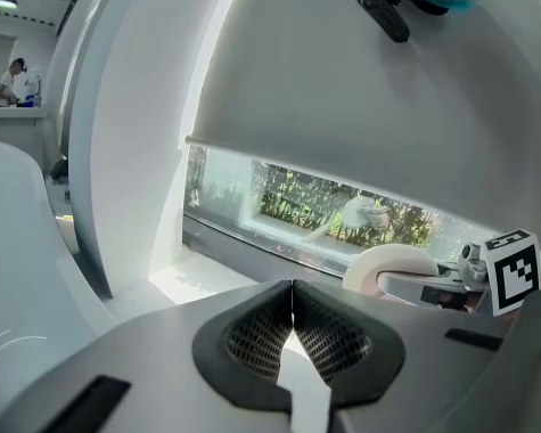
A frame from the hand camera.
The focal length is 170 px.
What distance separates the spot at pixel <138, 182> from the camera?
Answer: The spot at pixel <138, 182> is at a depth of 283 millimeters.
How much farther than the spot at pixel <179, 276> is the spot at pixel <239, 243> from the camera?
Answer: The offset in depth of the spot at pixel <239, 243> relative to the spot at pixel <179, 276> is 117 millimeters.
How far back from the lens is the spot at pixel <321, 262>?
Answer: The camera is separated from the spot at pixel <321, 262> by 484 millimeters.
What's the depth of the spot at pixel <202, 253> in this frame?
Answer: The estimated depth of the spot at pixel <202, 253> from the camera is 503 millimeters.
